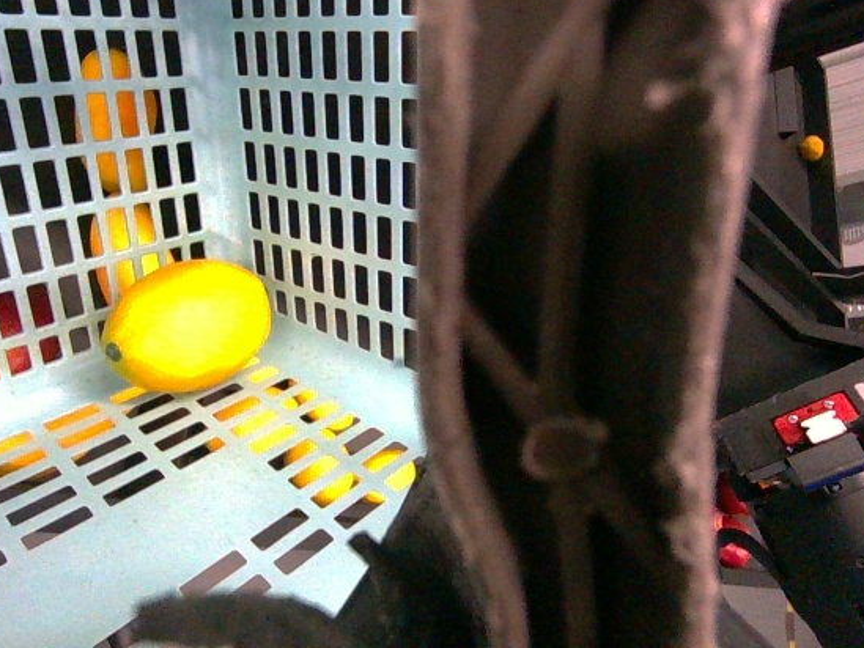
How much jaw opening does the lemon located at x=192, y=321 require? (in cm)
8
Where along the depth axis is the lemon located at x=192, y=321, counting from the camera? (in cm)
30
